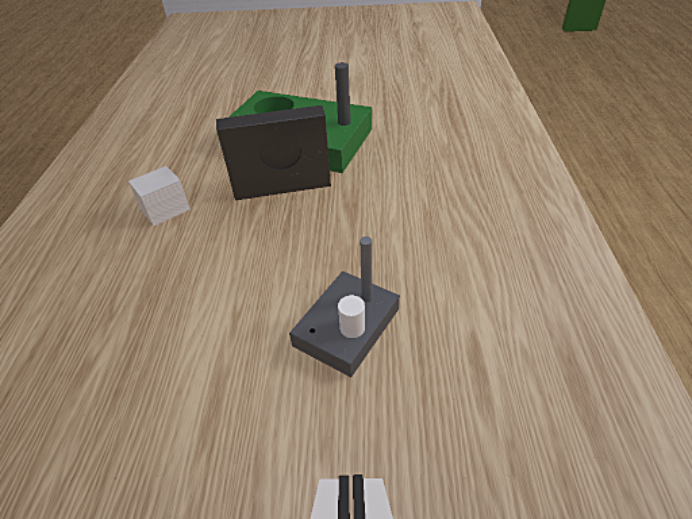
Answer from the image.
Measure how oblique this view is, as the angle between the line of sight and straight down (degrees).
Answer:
45°
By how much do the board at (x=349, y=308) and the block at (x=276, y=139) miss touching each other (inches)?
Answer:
5.7 inches
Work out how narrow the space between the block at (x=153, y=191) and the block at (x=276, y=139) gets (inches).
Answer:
1.9 inches
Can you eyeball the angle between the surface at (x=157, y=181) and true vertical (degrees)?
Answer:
88°
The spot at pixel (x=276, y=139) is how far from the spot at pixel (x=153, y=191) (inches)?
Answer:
5.2 inches
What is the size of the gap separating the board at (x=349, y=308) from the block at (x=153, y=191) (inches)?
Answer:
7.9 inches
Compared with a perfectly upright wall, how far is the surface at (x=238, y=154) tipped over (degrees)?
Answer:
0°
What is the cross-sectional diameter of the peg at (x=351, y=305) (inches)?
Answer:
0.8 inches
